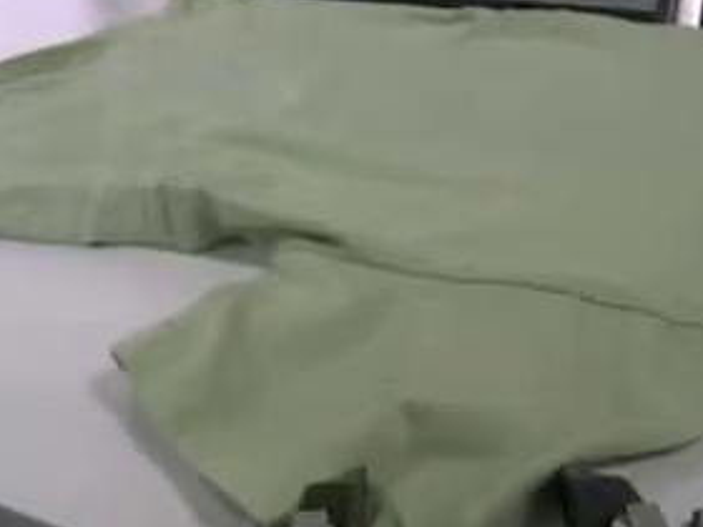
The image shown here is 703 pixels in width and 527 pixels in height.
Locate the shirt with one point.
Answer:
(392, 176)

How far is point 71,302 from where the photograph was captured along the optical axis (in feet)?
1.03

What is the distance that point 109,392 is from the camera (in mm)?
266

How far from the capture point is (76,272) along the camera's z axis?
1.091ft

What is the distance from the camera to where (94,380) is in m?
0.27

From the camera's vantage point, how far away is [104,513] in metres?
0.22

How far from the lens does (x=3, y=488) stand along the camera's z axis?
0.23m

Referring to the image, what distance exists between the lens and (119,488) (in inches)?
9.06

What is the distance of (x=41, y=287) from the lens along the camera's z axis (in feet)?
1.06
